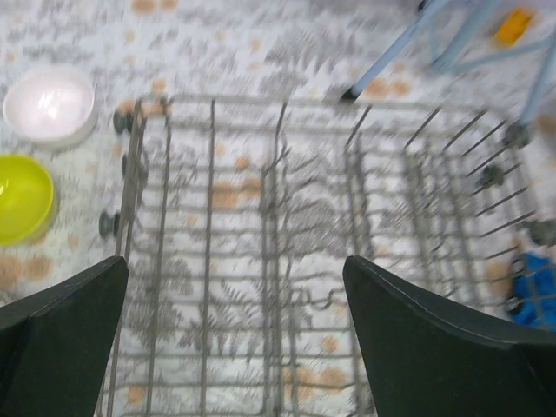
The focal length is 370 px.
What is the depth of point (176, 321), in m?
0.428
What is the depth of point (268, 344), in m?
0.423
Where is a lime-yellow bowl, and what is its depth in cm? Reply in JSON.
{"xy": [2, 208], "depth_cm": 45.2}
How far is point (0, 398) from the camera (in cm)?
7.0
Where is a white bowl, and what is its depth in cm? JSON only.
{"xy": [50, 115], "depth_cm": 49.6}
